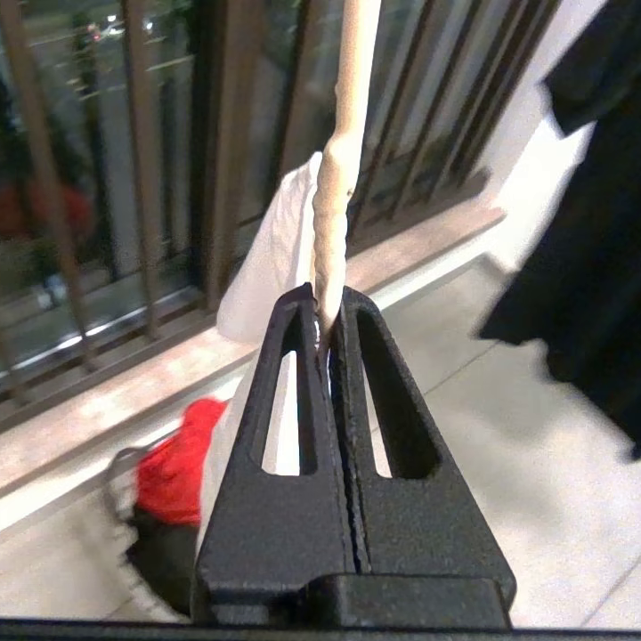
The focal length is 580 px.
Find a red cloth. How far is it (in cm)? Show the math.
Position in the image: (170, 468)
Edge pixels: (162, 521), (187, 408)
Size in the image = √((187 - 162)² + (521 - 408)²) = 116 px
True size ≈ 19.1 cm
Depth = focal length × true size / size in the image = 580 × 19.1 / 116 = 95.5 cm
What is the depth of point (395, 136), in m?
1.191
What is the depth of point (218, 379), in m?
1.208
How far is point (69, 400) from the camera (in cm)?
111.2
